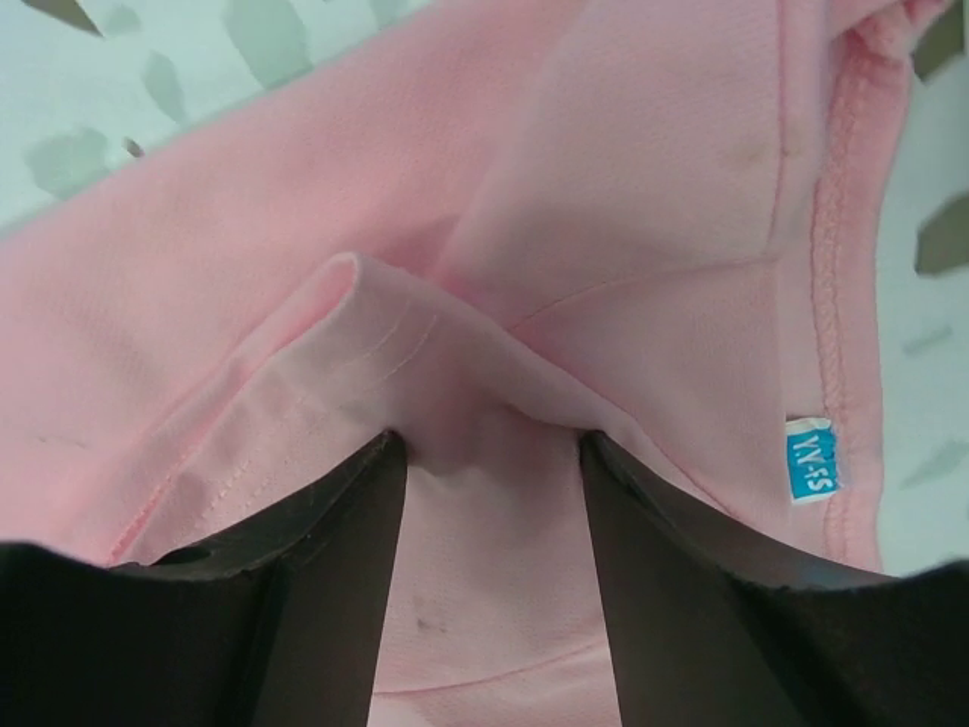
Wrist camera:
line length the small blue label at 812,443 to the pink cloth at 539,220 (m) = 0.085
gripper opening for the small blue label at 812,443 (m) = 0.011
